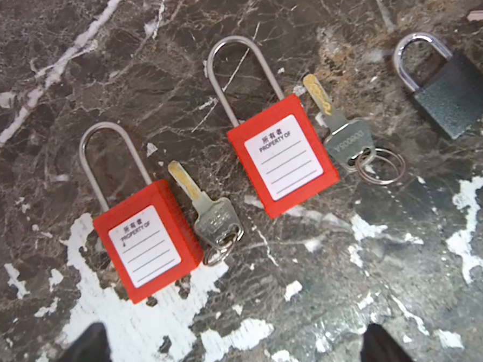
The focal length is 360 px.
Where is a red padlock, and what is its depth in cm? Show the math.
Pixel: (276, 141)
Opposite edges: (228, 139), (300, 101)
Span in pixels = sqrt((300 - 228)^2 + (139 - 101)^2) = 81 px
True span: about 3.9 cm
Distance from the camera = focal length * true span / span in pixels = 360 * 3.9 / 81 = 17.3 cm
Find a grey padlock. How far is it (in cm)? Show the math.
Pixel: (456, 95)
Opposite edges: (415, 103), (464, 55)
Span in pixels = sqrt((464 - 415)^2 + (103 - 55)^2) = 69 px
True span: about 3.2 cm
Distance from the camera = focal length * true span / span in pixels = 360 * 3.2 / 69 = 16.7 cm
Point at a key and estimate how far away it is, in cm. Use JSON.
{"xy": [218, 226], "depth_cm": 19.4}
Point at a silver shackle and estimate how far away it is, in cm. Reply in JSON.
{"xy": [247, 41], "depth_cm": 18.6}
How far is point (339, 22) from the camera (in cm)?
19.3
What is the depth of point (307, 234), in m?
0.192
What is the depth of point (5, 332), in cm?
20.7
